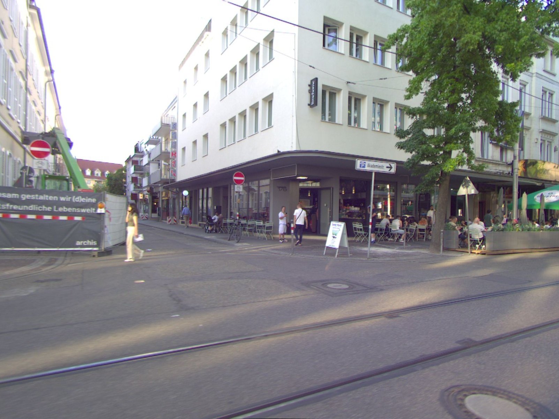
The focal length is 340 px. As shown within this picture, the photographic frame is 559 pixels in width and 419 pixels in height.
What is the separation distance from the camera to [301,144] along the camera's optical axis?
15.7 metres

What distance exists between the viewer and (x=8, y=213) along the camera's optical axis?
9.91 m

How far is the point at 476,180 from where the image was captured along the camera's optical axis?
22.3m

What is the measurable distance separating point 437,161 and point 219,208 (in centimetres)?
1626

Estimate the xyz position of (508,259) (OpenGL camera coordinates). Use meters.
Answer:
(7.78, -1.64, -11.74)

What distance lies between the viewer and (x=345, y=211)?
66.1ft

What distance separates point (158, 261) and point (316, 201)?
9618mm

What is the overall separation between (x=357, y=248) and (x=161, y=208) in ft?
114

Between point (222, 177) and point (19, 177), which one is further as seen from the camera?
point (222, 177)

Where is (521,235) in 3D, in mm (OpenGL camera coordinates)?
(10645, -1114, -15269)

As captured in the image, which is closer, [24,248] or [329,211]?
[24,248]

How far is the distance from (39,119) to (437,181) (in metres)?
31.0

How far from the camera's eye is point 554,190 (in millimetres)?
19995

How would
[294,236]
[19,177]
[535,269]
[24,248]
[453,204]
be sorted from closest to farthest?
1. [535,269]
2. [24,248]
3. [294,236]
4. [19,177]
5. [453,204]

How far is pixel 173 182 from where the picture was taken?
31.8m

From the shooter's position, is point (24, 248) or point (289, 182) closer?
point (24, 248)

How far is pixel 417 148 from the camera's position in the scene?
43.2ft

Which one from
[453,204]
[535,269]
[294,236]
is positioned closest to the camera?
[535,269]

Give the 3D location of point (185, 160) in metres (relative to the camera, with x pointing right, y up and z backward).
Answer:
(-8.66, 4.30, -31.50)

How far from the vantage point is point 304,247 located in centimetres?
1324

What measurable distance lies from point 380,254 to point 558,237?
11.4 metres

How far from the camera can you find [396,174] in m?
19.1

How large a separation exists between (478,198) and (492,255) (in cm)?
1238
